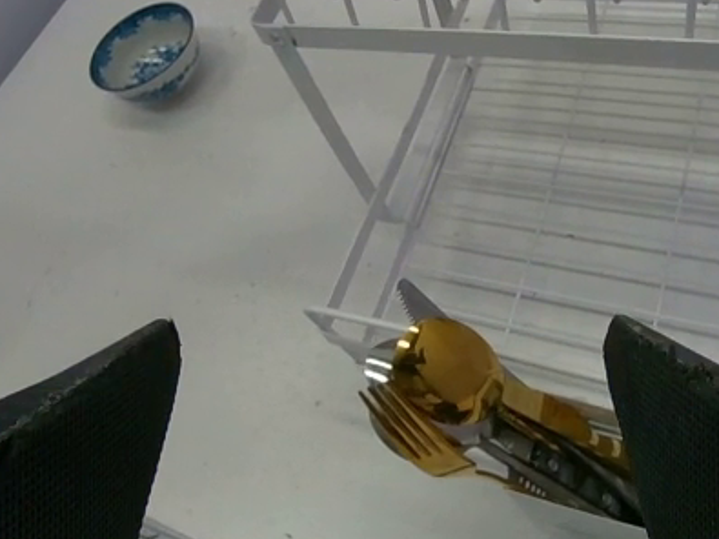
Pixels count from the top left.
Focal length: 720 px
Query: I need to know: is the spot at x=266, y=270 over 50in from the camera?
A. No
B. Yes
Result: A
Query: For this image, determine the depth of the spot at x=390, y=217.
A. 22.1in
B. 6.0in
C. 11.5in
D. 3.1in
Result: A
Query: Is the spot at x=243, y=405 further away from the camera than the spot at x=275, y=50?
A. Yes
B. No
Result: A
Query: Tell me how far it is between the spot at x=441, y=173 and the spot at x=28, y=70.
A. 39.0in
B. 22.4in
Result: B
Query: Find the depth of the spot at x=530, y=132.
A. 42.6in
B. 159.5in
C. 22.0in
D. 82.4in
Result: C
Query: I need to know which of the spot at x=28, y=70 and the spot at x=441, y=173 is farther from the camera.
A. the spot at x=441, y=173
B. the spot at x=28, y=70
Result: B
